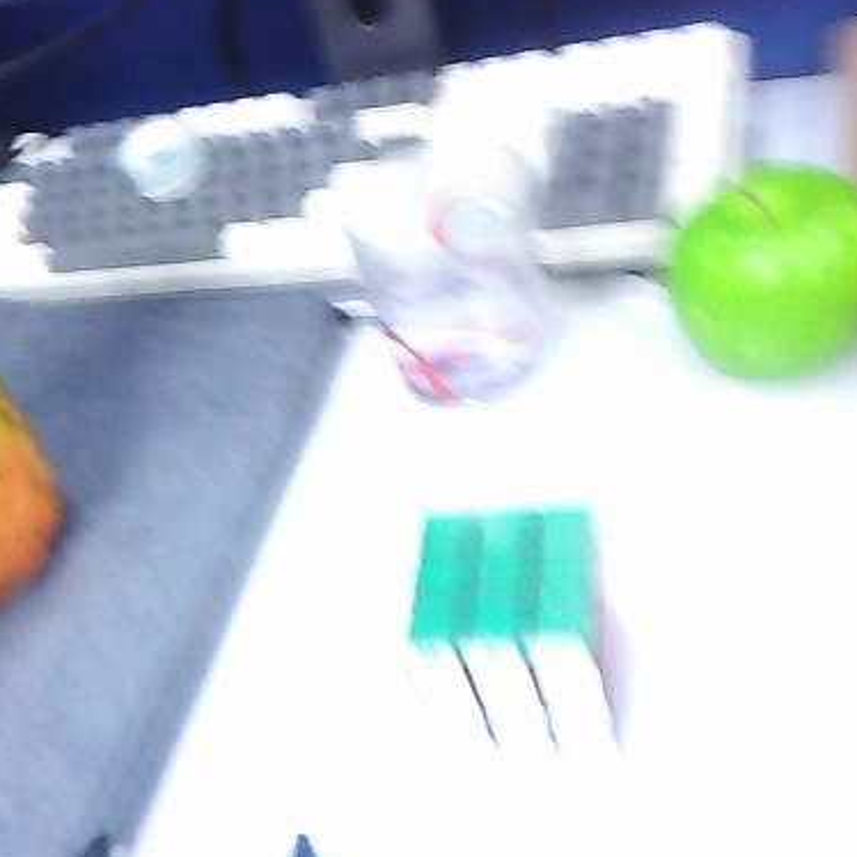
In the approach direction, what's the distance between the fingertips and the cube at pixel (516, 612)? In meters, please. 0.176 m
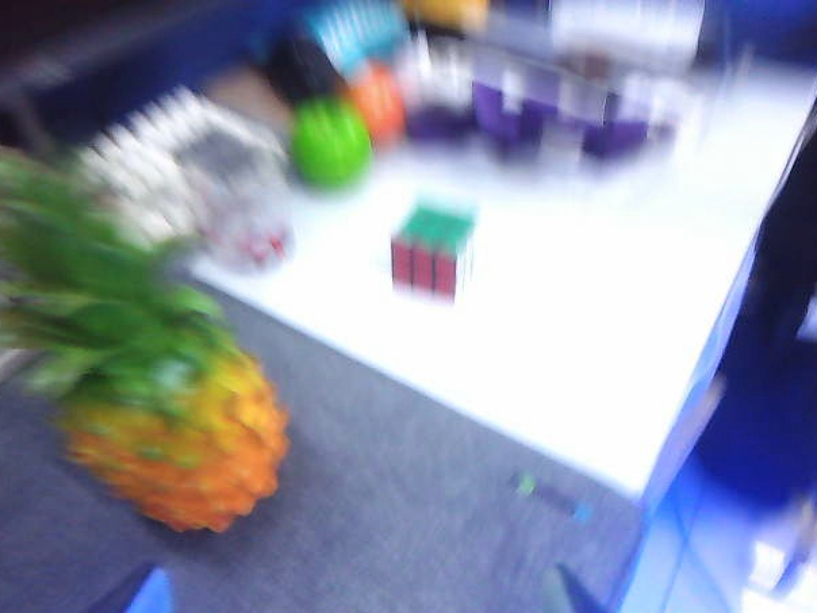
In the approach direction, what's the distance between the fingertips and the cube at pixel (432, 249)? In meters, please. 0.376 m
